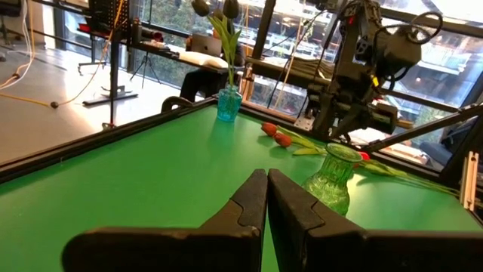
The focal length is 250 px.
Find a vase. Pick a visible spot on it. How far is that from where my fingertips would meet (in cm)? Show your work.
Where the fingertips would meet: at (266, 181), depth ≈ 11.0 cm
Vase: at (229, 94), depth ≈ 71.1 cm
Forward = object depth - fingertip depth = 71.1 - 11.0 = 60.1 cm
Right of the fingertips ≈ -5.3 cm
Down from the fingertips ≈ -14.7 cm
Straight-line distance = √(forward² + right² + down²) = √(60.1² + (-5.3)² + (-14.7)²) = 62.1 cm
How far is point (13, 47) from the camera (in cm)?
385.0
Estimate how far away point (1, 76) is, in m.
3.018
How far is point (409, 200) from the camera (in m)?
0.555
